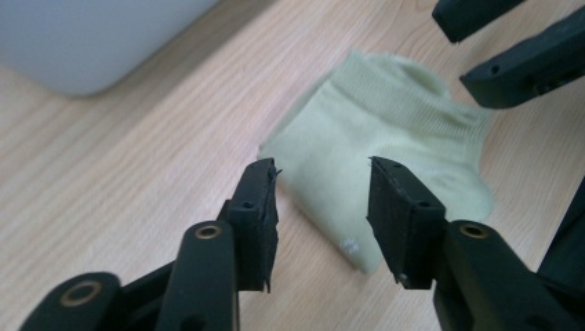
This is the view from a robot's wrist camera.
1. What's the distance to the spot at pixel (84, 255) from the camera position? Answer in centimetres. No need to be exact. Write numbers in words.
fourteen centimetres
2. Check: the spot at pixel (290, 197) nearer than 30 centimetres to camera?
yes
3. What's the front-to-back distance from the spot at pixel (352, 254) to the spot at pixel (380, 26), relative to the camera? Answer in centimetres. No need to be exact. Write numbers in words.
five centimetres
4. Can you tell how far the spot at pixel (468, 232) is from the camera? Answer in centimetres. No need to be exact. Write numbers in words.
seven centimetres
